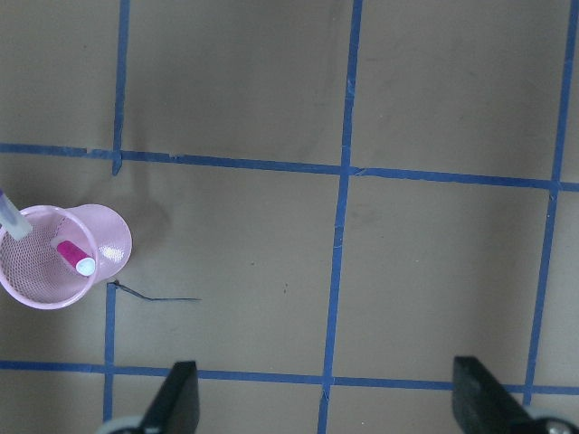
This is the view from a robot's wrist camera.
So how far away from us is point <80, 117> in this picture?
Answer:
44.6 cm
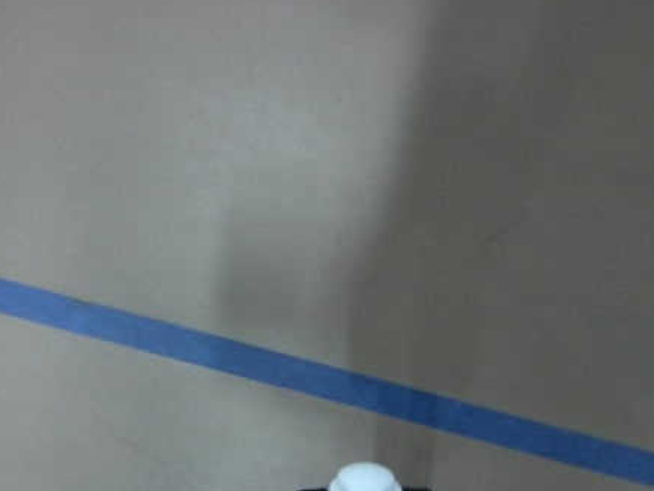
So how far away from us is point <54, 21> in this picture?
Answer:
16.6 cm
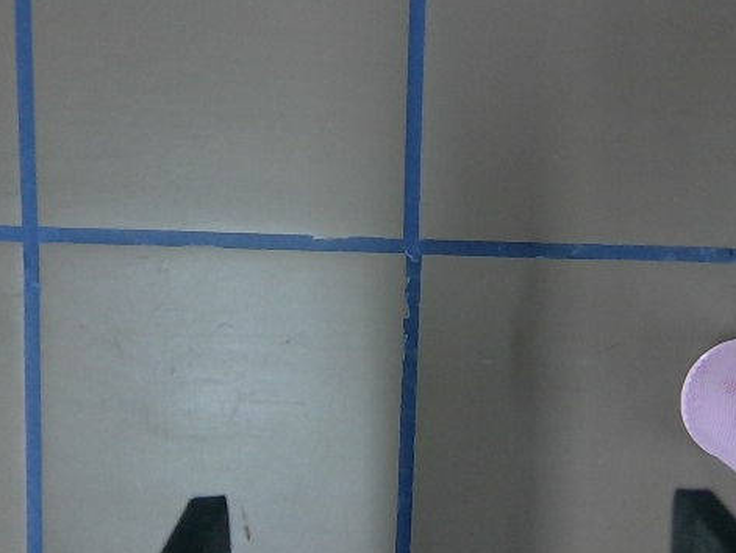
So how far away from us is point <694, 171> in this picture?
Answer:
45.4 cm
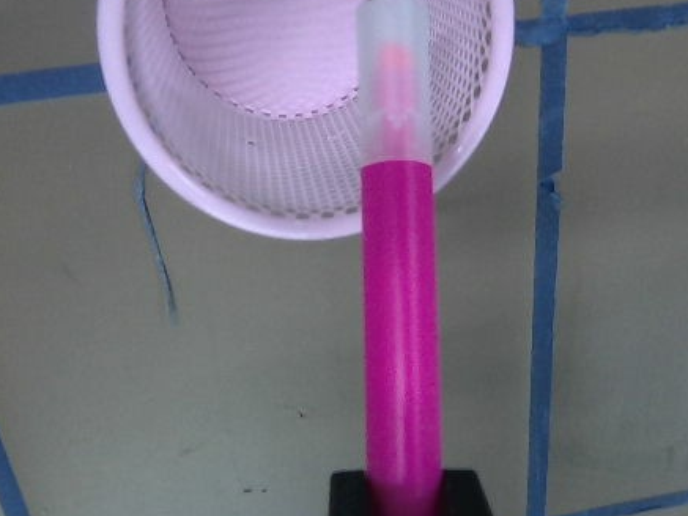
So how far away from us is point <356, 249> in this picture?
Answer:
29.1 cm
